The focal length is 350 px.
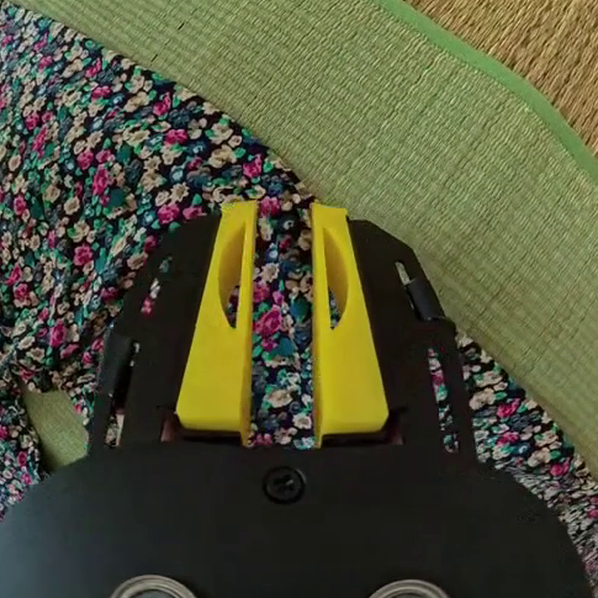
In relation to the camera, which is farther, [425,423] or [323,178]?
[323,178]

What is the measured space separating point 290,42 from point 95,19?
14.4cm

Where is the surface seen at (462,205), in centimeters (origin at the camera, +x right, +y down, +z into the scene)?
(8.5, -4.5, 16.4)

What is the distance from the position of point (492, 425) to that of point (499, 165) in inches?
5.75

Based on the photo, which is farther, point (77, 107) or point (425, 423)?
point (77, 107)

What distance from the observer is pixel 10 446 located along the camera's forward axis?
0.223 m

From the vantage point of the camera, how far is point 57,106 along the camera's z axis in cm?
17.0

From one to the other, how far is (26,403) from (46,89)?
24.2 centimetres

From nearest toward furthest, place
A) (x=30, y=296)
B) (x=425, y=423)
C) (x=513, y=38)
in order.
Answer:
(x=425, y=423)
(x=513, y=38)
(x=30, y=296)

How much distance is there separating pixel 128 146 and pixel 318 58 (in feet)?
0.391

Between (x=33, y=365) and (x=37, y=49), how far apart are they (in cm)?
23.0

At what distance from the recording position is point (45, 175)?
17.9cm

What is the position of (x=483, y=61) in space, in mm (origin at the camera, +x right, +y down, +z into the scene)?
(106, -124, 145)

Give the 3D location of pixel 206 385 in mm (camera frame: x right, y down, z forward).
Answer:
(-19, 18, 70)

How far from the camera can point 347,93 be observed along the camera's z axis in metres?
0.158

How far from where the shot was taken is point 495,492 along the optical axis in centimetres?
5.1

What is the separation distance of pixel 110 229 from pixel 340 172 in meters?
0.136

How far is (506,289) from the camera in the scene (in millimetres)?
170

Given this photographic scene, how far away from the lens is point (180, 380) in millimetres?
70

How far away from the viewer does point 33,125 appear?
0.174 meters

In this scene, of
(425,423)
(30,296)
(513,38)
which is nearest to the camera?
(425,423)

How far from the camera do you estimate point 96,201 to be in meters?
0.180
